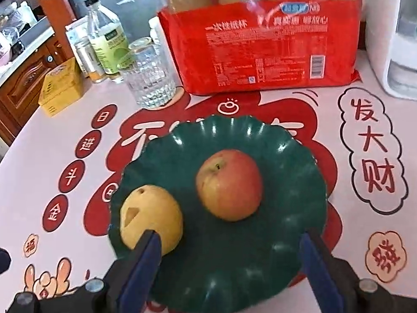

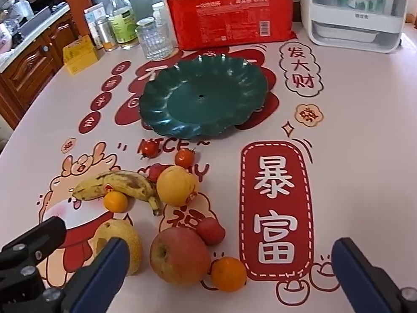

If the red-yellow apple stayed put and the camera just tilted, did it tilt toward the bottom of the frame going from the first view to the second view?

no

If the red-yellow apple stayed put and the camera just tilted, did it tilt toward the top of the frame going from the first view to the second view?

yes

